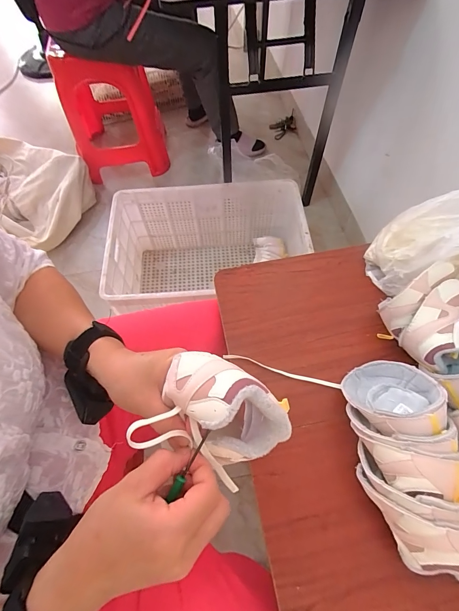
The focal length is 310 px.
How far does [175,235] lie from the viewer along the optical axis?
3.940ft

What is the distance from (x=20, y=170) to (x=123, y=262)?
859mm

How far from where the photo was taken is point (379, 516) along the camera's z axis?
0.396 metres

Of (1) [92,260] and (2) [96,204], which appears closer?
(1) [92,260]

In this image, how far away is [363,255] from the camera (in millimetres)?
582

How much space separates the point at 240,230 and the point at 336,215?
464 millimetres

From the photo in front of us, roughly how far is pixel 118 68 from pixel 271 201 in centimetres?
72.8

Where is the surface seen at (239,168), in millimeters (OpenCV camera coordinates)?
(40, -575, 1316)

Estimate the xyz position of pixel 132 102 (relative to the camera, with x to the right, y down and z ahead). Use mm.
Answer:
(-383, -808, 1247)

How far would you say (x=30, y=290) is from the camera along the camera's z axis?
1.198ft

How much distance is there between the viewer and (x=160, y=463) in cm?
24.6

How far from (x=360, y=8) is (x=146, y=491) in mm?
1090

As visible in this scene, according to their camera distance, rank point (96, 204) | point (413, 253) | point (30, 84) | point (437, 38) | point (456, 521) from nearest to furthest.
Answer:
point (456, 521) → point (413, 253) → point (437, 38) → point (96, 204) → point (30, 84)

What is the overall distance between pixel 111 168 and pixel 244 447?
158.3 centimetres

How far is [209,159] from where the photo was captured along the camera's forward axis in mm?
1508

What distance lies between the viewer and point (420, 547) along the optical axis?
1.097 feet

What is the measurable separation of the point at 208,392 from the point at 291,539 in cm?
27.2

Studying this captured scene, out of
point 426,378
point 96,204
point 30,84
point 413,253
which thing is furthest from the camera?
point 30,84

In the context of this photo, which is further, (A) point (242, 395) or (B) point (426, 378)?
(B) point (426, 378)

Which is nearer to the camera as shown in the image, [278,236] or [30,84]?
[278,236]

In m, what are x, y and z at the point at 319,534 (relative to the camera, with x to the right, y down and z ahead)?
(0.110, 0.282, 0.386)

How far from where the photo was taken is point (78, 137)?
1.355 metres

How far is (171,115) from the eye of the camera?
5.762ft
